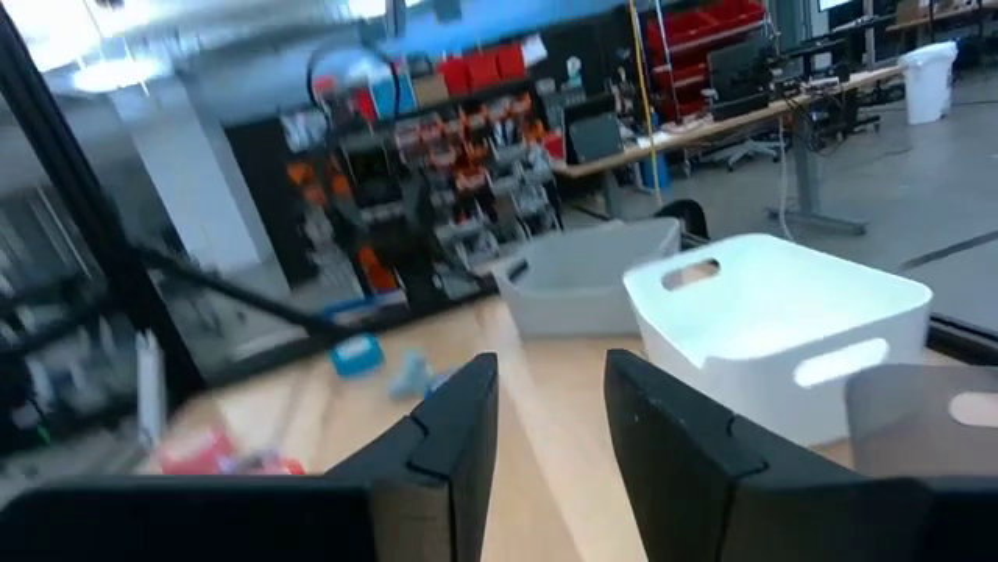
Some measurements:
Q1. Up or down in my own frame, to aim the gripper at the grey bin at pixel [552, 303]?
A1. down

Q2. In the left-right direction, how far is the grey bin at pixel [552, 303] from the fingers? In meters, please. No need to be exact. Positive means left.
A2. -0.04

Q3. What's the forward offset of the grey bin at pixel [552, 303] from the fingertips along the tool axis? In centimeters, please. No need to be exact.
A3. 39

